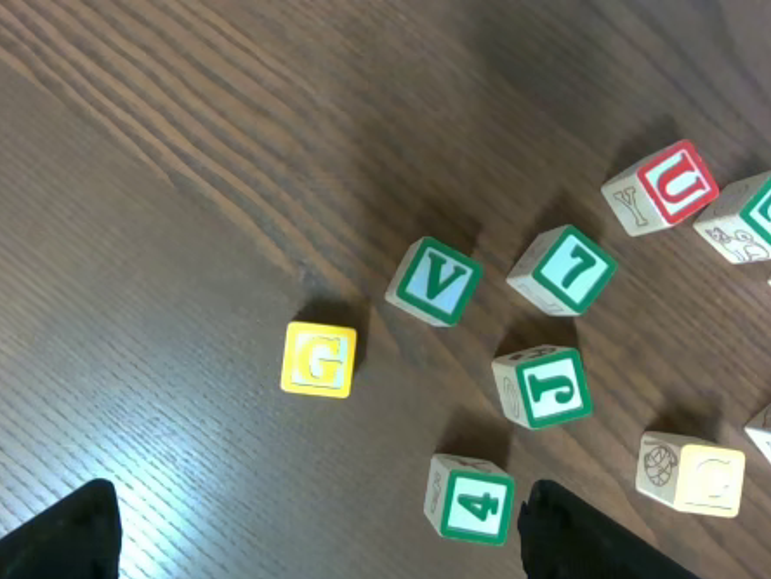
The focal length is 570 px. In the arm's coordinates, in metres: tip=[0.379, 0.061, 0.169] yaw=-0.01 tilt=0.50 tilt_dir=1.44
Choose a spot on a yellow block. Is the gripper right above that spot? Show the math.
Yellow block: pixel (318, 364)
Going straight down, the gripper lands at: (289, 397)
Gap right in the picture ≈ 0.012 m
Gap up in the picture ≈ 0.018 m
Picture right, in the arm's axes = (cos(yaw), sin(yaw)) = (cos(-0.01), sin(-0.01)) = (1.000, -0.010)
Picture up, in the arm's axes = (-sin(yaw), cos(yaw)) = (0.010, 1.000)
Move = gap right × picture right + gap up × picture up = 0.012 × (1.000, -0.010) + 0.018 × (0.010, 1.000) = (0.012, 0.018) m
Goal = tip + move = (0.379, 0.061) + (0.012, 0.018) = (0.391, 0.079) m
Length of the move = √(0.012² + 0.018²) = 0.022 m
Lined up (within 0.02 m)? 0.022 ≥ 0.02, so no
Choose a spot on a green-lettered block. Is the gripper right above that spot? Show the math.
Green-lettered block: pixel (438, 277)
Going straight down, the gripper lands at: (289, 397)
Gap right in the picture ≈ 0.063 m
Gap up in the picture ≈ 0.056 m
Picture right, in the arm's axes = (cos(yaw), sin(yaw)) = (cos(-0.01), sin(-0.01)) = (1.000, -0.010)
Picture up, in the arm's axes = (-sin(yaw), cos(yaw)) = (0.010, 1.000)
Move = gap right × picture right + gap up × picture up = 0.063 × (1.000, -0.010) + 0.056 × (0.010, 1.000) = (0.064, 0.055) m
Goal = tip + move = (0.379, 0.061) + (0.064, 0.055) = (0.443, 0.116) m
Length of the move = √(0.064² + 0.055²) = 0.084 m
Lined up (within 0.02 m)? 0.084 ≥ 0.02, so no
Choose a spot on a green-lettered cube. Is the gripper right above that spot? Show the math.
Green-lettered cube: pixel (469, 496)
Going straight down, the gripper lands at: (289, 397)
Gap right in the picture ≈ 0.078 m
Gap up in the picture ≈ -0.039 m
Picture right, in the arm's axes = (cos(yaw), sin(yaw)) = (cos(-0.01), sin(-0.01)) = (1.000, -0.010)
Picture up, in the arm's axes = (-sin(yaw), cos(yaw)) = (0.010, 1.000)
Move = gap right × picture right + gap up × picture up = 0.078 × (1.000, -0.010) + (-0.039) × (0.010, 1.000) = (0.078, -0.040) m
Goal = tip + move = (0.379, 0.061) + (0.078, -0.040) = (0.457, 0.021) m
Length of the move = √(0.078² + (-0.040)²) = 0.088 m
Lined up (within 0.02 m)? 0.088 ≥ 0.02, so no
